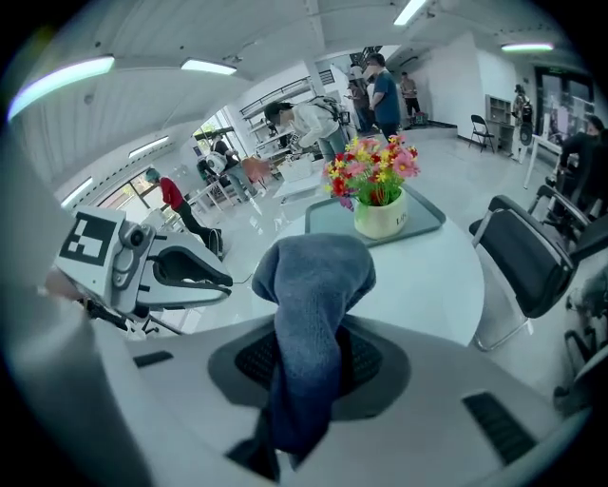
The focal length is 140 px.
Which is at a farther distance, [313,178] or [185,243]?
[313,178]

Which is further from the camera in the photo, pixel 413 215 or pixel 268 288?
pixel 413 215

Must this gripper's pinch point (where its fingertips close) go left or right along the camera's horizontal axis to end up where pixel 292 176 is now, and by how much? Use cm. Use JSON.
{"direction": "left", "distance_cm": 17.0}

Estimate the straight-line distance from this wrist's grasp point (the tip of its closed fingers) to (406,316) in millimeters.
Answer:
170

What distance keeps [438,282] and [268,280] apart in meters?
0.253

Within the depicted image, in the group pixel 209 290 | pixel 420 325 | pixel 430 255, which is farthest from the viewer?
pixel 430 255

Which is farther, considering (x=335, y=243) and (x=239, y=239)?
(x=239, y=239)

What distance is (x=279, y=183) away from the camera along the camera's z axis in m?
3.117

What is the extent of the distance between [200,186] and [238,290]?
173.21 inches

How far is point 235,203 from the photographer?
128.31 inches

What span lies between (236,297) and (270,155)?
3.243 metres

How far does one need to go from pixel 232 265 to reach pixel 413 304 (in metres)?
1.726

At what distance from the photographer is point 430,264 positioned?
205 mm

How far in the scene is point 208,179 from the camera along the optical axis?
3.742 metres

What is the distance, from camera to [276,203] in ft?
7.649

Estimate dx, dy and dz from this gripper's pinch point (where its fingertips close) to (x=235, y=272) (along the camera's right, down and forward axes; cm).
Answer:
(-78.5, 28.2, 133.4)

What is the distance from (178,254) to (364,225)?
1.008 ft

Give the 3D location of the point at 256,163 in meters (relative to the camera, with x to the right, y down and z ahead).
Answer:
(-1.144, -1.719, 2.821)

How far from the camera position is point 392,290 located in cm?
20.5

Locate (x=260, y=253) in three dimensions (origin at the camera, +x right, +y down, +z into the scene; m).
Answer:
(-0.518, 0.130, 1.520)

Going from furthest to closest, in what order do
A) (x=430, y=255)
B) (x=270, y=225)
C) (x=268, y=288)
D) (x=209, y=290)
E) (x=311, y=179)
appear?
(x=270, y=225), (x=311, y=179), (x=430, y=255), (x=209, y=290), (x=268, y=288)

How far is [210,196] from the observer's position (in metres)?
3.121

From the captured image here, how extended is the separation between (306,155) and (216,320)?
72.25 inches

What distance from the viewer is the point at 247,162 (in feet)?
8.784

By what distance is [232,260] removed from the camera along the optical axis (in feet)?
5.308

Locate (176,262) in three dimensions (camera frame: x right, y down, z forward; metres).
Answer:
(-0.162, 0.025, 0.139)

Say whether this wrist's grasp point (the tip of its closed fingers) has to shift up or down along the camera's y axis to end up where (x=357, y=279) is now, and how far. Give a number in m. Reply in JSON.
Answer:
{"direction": "up", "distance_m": 0.027}
